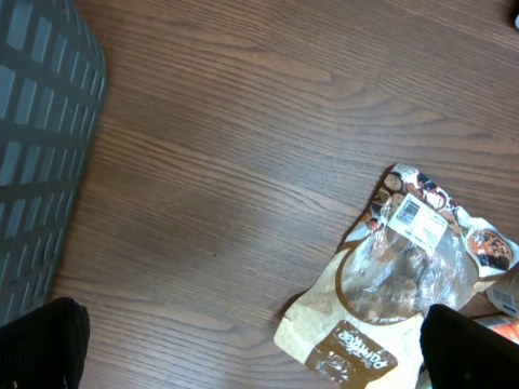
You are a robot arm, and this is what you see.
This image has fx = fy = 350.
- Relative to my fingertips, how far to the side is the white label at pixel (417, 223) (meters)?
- right 0.164 m
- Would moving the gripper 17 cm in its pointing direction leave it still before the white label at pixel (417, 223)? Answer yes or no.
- yes
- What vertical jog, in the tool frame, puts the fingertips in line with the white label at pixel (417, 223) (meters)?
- down 0.104 m
